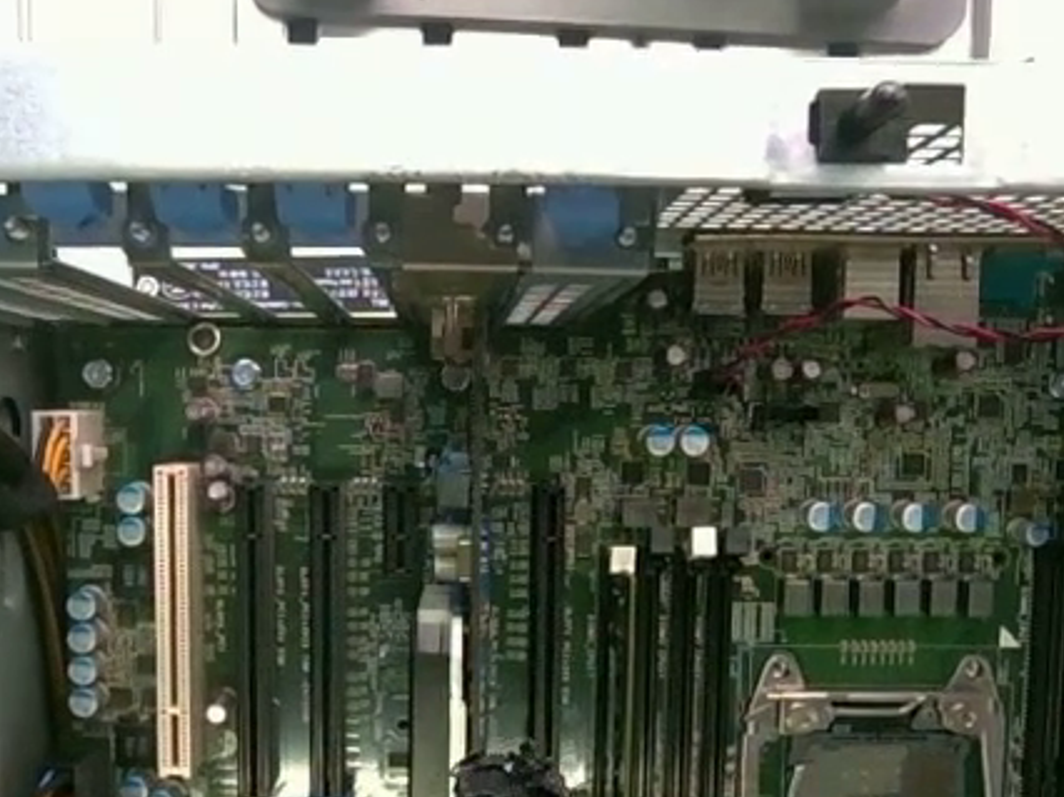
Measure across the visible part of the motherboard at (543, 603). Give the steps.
Actual size ≈ 27.2 cm
Opposite edges: (70, 593), (1032, 615)
Size in the image = sqrt((1032 - 70)^2 + (615 - 593)^2) = 962 px
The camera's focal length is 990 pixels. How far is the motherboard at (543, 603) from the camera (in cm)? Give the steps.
Depth = focal length * actual size / size in the image = 990 * 27.2 / 962 = 28.0 cm
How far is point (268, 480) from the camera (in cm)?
27.4
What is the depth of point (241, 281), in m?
0.20
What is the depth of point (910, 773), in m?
0.28
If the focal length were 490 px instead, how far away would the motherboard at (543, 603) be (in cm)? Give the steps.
Depth = focal length * actual size / size in the image = 490 * 27.2 / 962 = 13.9 cm
